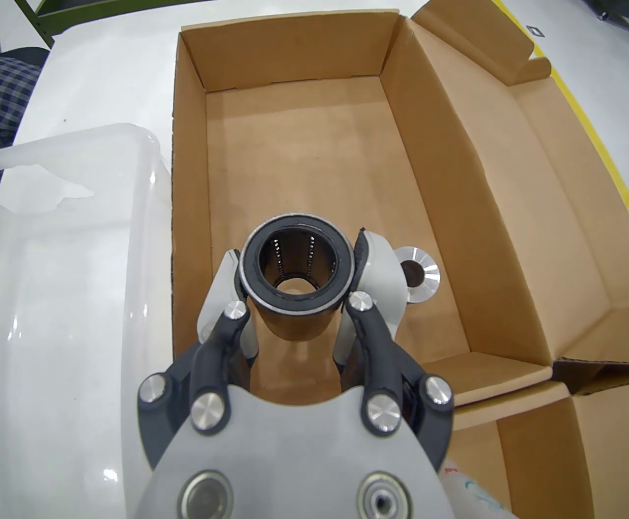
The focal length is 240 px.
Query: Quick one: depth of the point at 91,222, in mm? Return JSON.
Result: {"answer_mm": 207}
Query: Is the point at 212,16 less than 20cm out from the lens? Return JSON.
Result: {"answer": false}
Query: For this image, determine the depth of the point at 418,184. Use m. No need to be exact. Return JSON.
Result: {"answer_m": 0.23}
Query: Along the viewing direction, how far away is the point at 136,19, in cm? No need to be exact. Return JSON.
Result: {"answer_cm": 30}
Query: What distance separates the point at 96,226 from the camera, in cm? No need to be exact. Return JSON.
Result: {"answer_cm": 21}
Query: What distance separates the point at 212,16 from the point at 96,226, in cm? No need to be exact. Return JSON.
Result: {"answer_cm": 32}
